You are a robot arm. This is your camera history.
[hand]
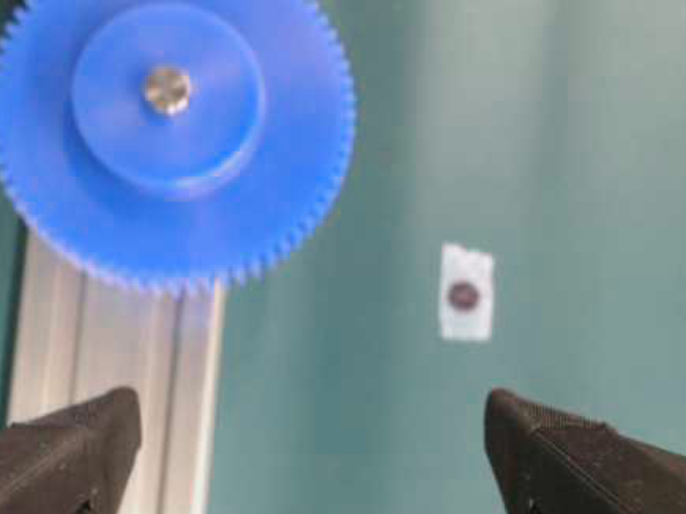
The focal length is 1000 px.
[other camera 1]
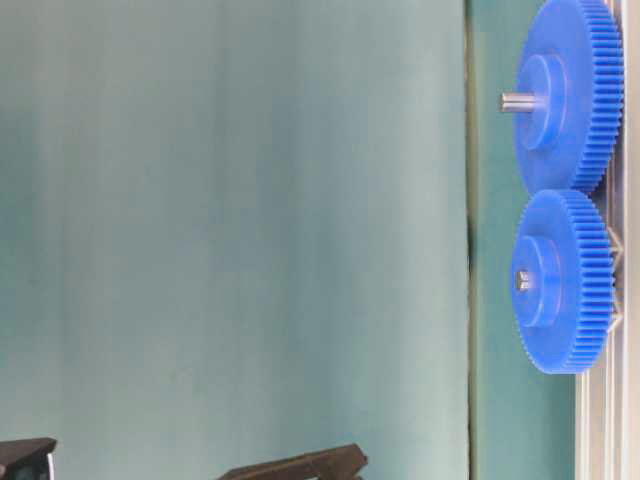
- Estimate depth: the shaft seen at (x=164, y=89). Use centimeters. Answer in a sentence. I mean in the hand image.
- The camera depth at the shaft seen at (x=164, y=89) is 25.4cm.
